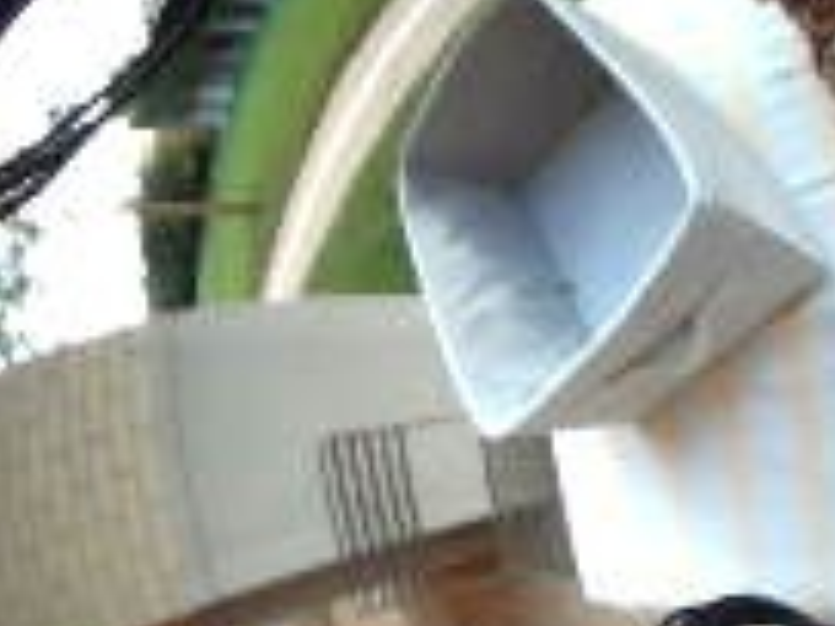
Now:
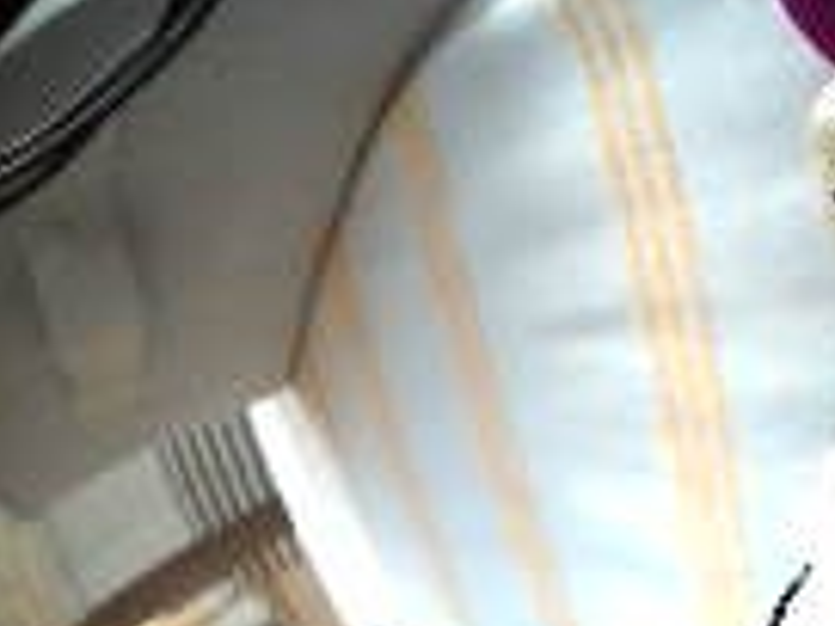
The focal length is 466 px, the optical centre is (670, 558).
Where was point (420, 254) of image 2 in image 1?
[787, 379]
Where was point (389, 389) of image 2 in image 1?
[745, 431]
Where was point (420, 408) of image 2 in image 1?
[766, 440]
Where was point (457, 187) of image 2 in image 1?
[813, 359]
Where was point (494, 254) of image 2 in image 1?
[827, 387]
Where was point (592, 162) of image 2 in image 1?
out of view
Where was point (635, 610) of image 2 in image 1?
out of view
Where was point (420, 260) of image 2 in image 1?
[786, 381]
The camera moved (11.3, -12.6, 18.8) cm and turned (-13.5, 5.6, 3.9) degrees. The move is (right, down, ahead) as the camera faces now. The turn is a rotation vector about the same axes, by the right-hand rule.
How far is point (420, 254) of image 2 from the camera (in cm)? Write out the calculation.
Match in image 1: (787, 379)
Lens distortion: too large to triangulate
Estimated depth: about 10.5 cm
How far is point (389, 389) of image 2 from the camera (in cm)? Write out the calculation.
Match in image 1: (745, 431)
Lens distortion: too large to triangulate
Estimated depth: about 14.2 cm
